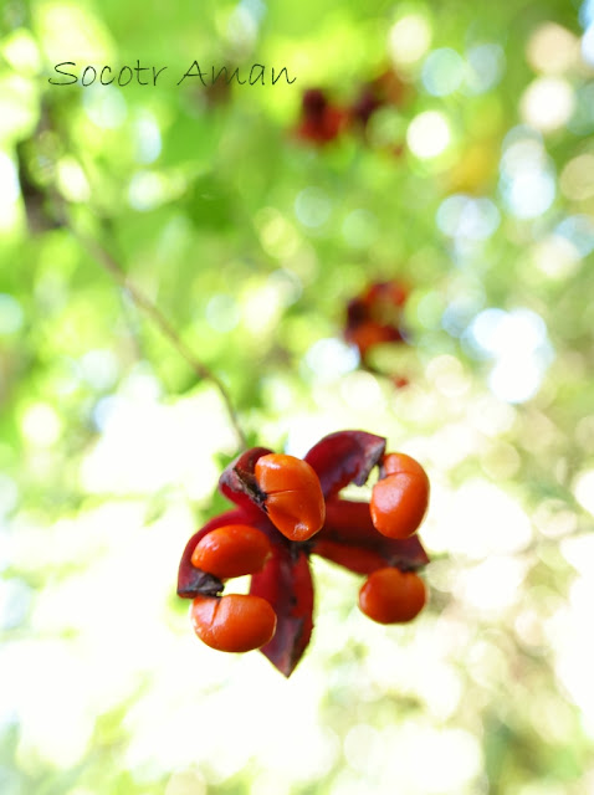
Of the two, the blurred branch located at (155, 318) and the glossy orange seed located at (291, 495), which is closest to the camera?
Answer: Pretty sure it's the glossy orange seed.
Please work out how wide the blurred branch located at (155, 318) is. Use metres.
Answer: roughly 0.001 m
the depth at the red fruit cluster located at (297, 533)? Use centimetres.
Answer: Estimated at 7.3 cm.
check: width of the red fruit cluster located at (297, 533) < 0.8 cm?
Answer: No.
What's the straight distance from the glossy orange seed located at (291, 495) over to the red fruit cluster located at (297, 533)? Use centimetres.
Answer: Roughly 0.3 cm.
